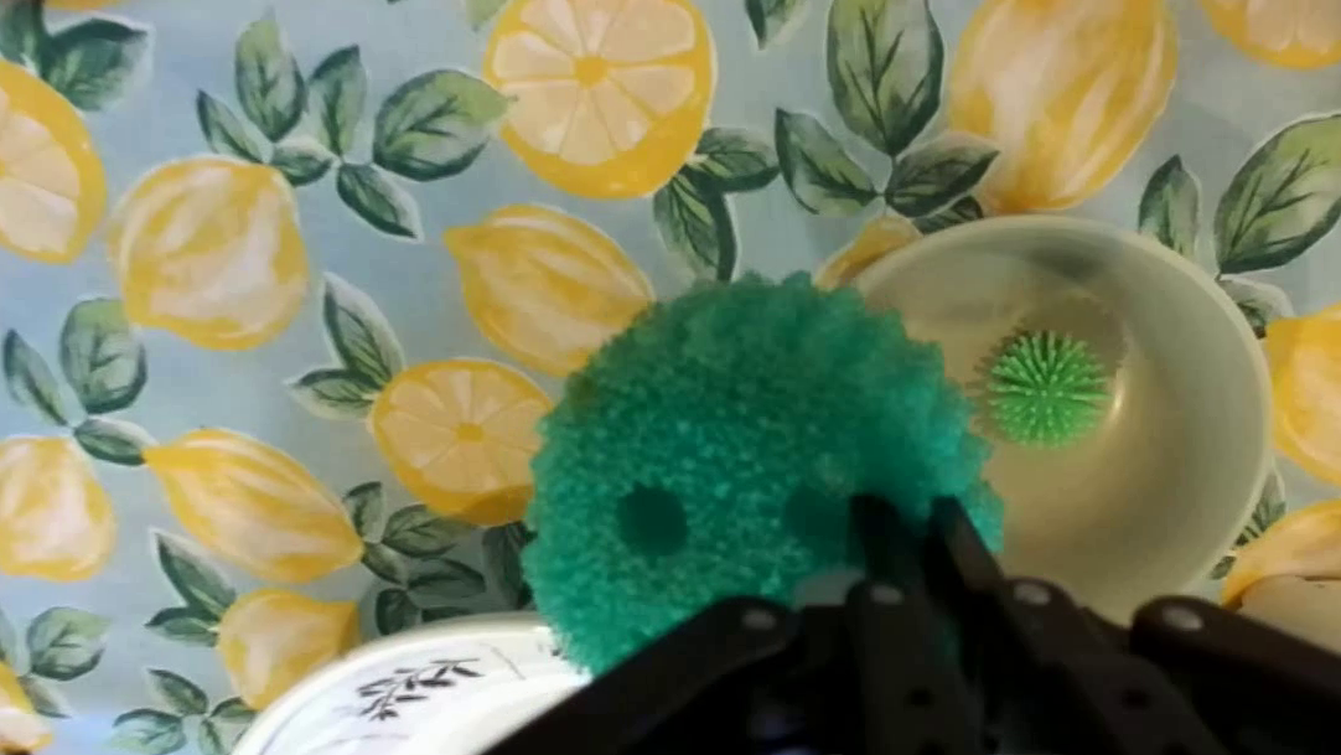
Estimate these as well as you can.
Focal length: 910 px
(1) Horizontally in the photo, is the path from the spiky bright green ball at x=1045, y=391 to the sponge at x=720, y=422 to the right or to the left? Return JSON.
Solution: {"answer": "left"}
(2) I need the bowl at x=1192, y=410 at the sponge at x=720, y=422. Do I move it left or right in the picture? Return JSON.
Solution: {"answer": "left"}
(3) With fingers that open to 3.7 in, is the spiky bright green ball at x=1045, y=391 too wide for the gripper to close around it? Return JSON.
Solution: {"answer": false}
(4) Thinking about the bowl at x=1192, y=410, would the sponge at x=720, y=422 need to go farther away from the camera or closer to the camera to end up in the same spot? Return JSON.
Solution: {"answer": "farther"}
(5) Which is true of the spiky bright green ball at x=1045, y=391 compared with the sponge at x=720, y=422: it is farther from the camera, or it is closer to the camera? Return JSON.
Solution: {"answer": "farther"}
